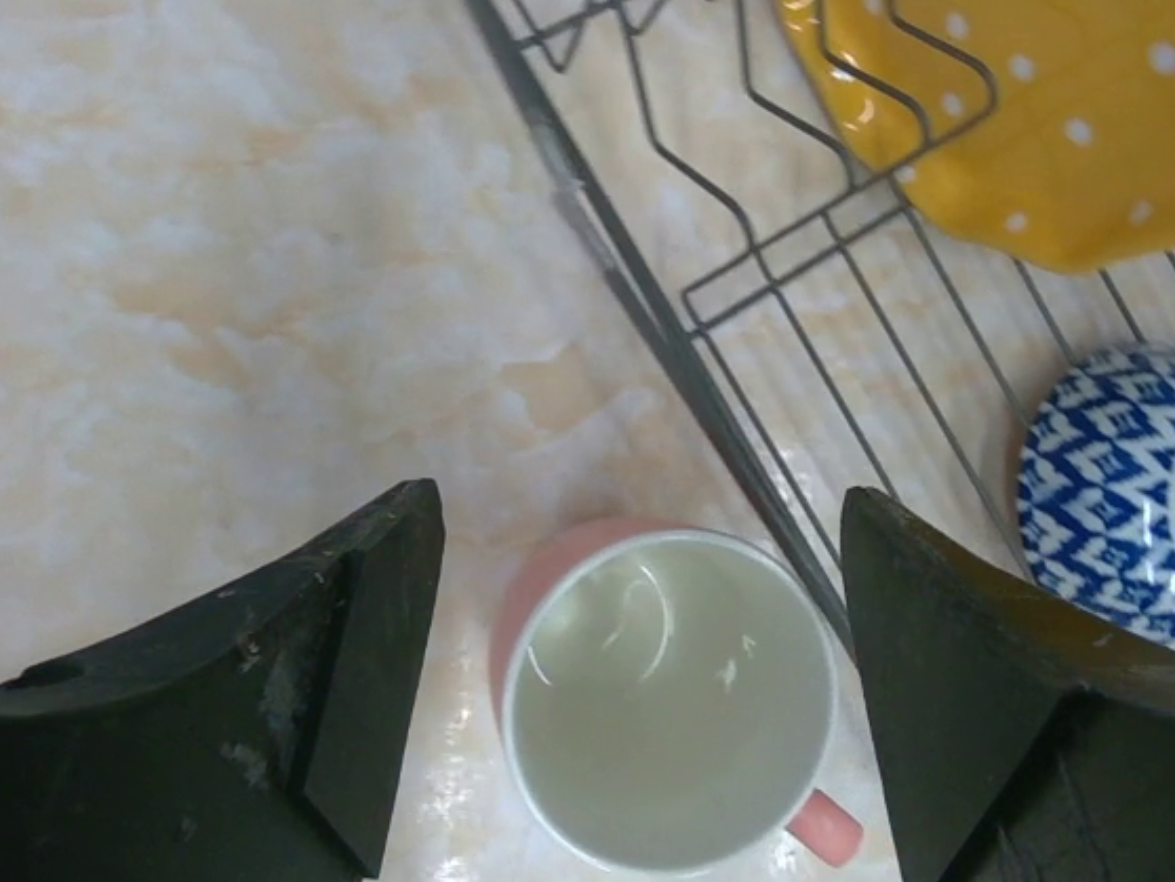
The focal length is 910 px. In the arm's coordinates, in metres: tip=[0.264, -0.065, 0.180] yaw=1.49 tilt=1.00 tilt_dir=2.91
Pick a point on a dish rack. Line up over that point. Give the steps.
Dish rack: pixel (864, 346)
Going straight down, the gripper lands at: (522, 503)
Offset right in the picture ≈ 0.127 m
Offset up in the picture ≈ 0.058 m
Picture right, in the arm's axes = (cos(yaw), sin(yaw)) = (cos(1.49), sin(1.49)) = (0.081, 0.997)
Picture up, in the arm's axes = (-sin(yaw), cos(yaw)) = (-0.997, 0.081)
Move = offset right × picture right + offset up × picture up = 0.127 × (0.081, 0.997) + 0.058 × (-0.997, 0.081) = (-0.048, 0.131) m
Goal = tip + move = (0.264, -0.065) + (-0.048, 0.131) = (0.216, 0.066) m
Length of the move = √((-0.048)² + 0.131²) = 0.140 m
Lined up before the move (within 0.02 m)? 0.140 ≥ 0.02, so no
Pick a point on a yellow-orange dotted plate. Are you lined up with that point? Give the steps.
Yellow-orange dotted plate: pixel (1161, 13)
Going straight down, the gripper lands at: (522, 503)
Offset right in the picture ≈ 0.143 m
Offset up in the picture ≈ 0.124 m
Picture right, in the arm's axes = (cos(yaw), sin(yaw)) = (cos(1.49), sin(1.49)) = (0.081, 0.997)
Picture up, in the arm's axes = (-sin(yaw), cos(yaw)) = (-0.997, 0.081)
Move = offset right × picture right + offset up × picture up = 0.143 × (0.081, 0.997) + 0.124 × (-0.997, 0.081) = (-0.112, 0.153) m
Goal = tip + move = (0.264, -0.065) + (-0.112, 0.153) = (0.152, 0.088) m
Length of the move = √((-0.112)² + 0.153²) = 0.190 m
Lined up (within 0.02 m)? 0.190 ≥ 0.02, so no
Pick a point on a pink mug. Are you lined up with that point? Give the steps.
Pink mug: pixel (660, 647)
Going straight down, the gripper lands at: (522, 503)
Offset right in the picture ≈ 0.048 m
Offset up in the picture ≈ -0.049 m
Picture right, in the arm's axes = (cos(yaw), sin(yaw)) = (cos(1.49), sin(1.49)) = (0.081, 0.997)
Picture up, in the arm's axes = (-sin(yaw), cos(yaw)) = (-0.997, 0.081)
Move = offset right × picture right + offset up × picture up = 0.048 × (0.081, 0.997) + (-0.049) × (-0.997, 0.081) = (0.053, 0.044) m
Goal = tip + move = (0.264, -0.065) + (0.053, 0.044) = (0.317, -0.021) m
Length of the move = √(0.053² + 0.044²) = 0.069 m
Lined up (within 0.02 m)? 0.069 ≥ 0.02, so no
